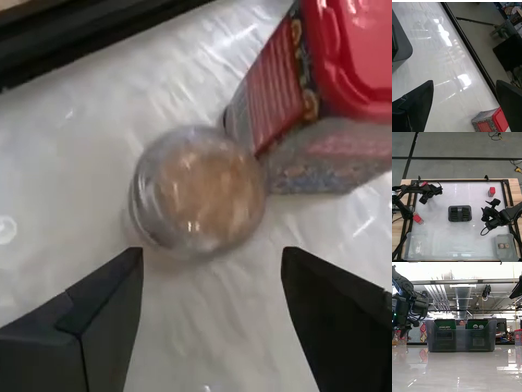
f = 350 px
From the jaws, how far left or right is the red spice box at (375, 89)?
[1] 3.6 centimetres right [2] 3.6 centimetres left
Answer:
[1] 3.6 centimetres right
wrist camera vertical offset from the gripper axis to the red spice box at (375, 89)
[1] 5.2 centimetres up [2] 5.2 centimetres down
Answer:
[1] 5.2 centimetres up
